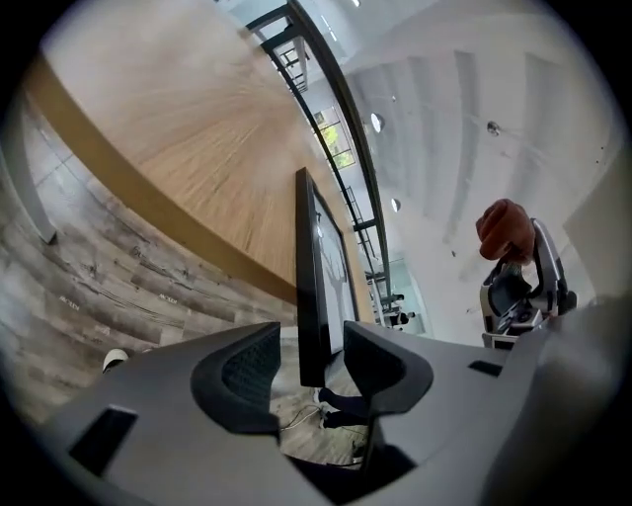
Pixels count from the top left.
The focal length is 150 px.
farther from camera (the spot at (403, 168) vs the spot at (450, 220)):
The spot at (403, 168)
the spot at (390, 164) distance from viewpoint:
5.1 metres
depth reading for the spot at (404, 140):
3.7 metres
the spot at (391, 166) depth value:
5.1 metres
